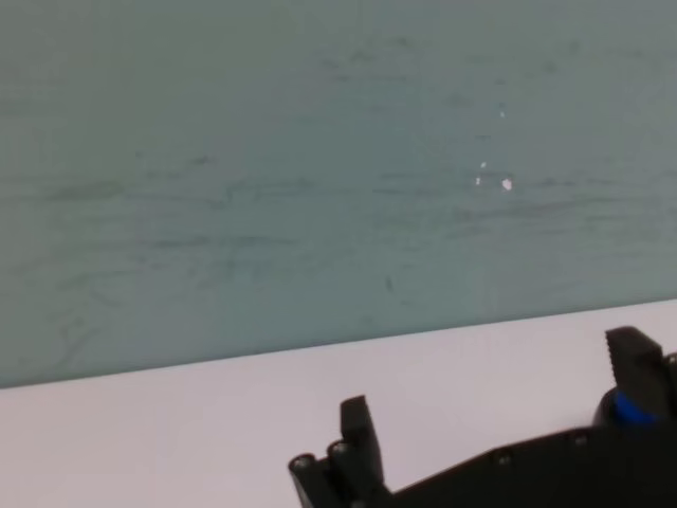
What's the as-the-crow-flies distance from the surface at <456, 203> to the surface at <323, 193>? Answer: Best guess: 11.5 centimeters.
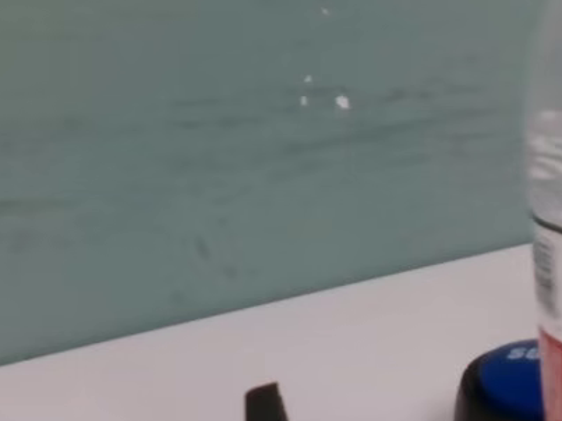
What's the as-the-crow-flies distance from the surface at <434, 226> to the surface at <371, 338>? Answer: Best guess: 13.0 centimeters.
